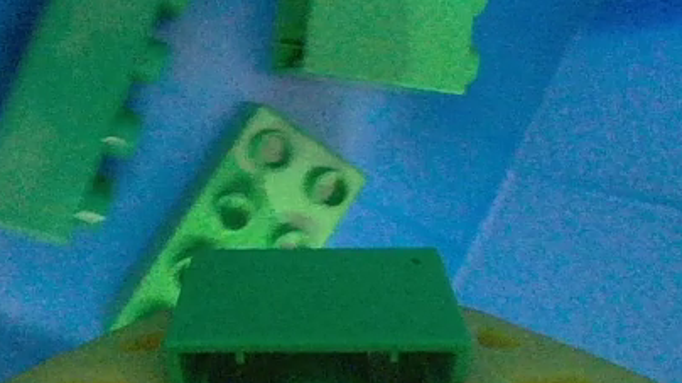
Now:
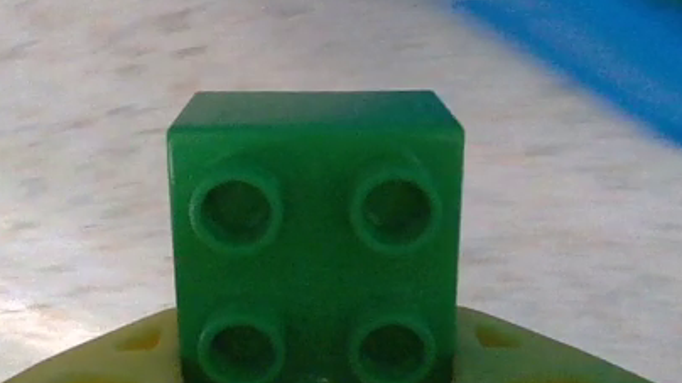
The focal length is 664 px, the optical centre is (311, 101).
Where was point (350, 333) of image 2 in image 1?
moved
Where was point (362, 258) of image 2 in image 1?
moved
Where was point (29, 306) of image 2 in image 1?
out of view
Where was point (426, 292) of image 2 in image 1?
moved
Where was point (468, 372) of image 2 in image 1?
on the gripper
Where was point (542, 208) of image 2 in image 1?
out of view
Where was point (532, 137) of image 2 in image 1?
out of view
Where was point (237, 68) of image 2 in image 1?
out of view
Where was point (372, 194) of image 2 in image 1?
moved
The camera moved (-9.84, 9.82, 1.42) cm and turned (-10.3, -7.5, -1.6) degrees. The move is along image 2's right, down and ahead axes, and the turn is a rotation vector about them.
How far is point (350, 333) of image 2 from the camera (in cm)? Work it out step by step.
In image 1: it moved, so can't triangulate
Depth by eye ≈ 7.3 cm
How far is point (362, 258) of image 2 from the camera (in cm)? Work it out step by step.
In image 1: it moved, so can't triangulate
Depth by eye ≈ 7.2 cm
